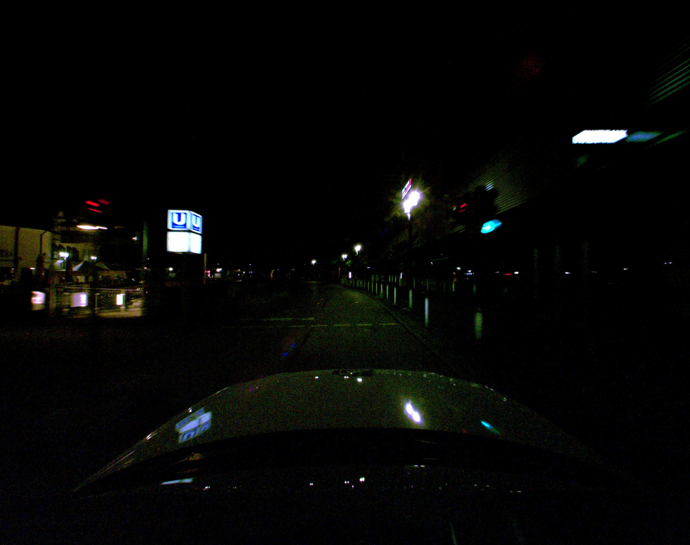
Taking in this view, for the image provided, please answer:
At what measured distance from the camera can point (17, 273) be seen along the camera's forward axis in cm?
3385

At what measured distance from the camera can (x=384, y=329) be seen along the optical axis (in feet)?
23.5

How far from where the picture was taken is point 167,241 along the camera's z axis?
29.4 feet

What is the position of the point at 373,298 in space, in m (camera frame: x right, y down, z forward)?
(1.44, 1.63, 15.43)

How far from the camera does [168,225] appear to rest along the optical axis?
29.4ft

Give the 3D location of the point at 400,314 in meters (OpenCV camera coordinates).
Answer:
(1.88, 1.57, 9.56)

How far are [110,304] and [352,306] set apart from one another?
39.2 ft

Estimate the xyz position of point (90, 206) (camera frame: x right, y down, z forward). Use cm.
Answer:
(-470, -116, 469)

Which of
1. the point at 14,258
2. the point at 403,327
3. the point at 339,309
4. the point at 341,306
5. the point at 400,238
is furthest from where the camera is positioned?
the point at 14,258

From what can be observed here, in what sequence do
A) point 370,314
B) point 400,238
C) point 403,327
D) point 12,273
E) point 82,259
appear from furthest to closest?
point 82,259 > point 12,273 > point 400,238 > point 370,314 > point 403,327

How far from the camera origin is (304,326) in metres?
7.84

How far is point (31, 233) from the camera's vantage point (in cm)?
2878

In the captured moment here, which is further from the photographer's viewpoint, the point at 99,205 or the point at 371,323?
the point at 371,323

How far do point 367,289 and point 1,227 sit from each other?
3854 cm

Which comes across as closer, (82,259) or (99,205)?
(99,205)

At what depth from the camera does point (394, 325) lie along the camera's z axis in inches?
305

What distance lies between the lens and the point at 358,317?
9.37 metres

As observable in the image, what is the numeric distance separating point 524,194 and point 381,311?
6.19m

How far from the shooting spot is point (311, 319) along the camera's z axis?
8992 mm

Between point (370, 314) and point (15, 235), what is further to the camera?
point (15, 235)

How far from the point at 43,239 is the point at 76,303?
32.9 m

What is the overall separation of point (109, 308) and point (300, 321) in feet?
35.6

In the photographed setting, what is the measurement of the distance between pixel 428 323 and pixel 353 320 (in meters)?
2.45
